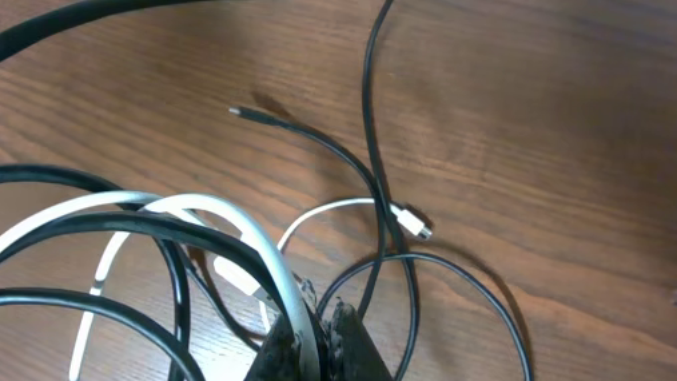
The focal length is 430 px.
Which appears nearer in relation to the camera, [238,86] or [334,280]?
[334,280]

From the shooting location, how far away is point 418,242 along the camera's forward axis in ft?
0.968

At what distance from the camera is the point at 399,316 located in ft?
0.949

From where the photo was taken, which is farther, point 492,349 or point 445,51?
point 445,51

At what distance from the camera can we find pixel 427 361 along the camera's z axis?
11.18 inches

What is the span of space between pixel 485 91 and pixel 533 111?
34 millimetres

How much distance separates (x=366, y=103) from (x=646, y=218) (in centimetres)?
19.4

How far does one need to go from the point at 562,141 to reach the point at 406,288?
142mm

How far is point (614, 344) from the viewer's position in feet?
0.905

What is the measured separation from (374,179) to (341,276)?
0.070 metres

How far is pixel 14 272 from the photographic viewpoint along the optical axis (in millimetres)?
319

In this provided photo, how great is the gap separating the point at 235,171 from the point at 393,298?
142 mm

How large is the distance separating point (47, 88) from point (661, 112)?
450mm

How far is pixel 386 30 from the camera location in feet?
1.040

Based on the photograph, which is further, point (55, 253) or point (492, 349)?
point (55, 253)

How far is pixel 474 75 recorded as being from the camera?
307 mm

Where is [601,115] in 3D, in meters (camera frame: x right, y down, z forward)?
(0.173, -0.049, 0.295)

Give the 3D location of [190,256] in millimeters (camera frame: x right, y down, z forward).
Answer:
(-108, 47, 308)

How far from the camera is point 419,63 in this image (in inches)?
12.26

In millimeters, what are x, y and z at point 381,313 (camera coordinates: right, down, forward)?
(28, 82, 291)

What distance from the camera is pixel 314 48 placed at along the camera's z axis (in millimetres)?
320
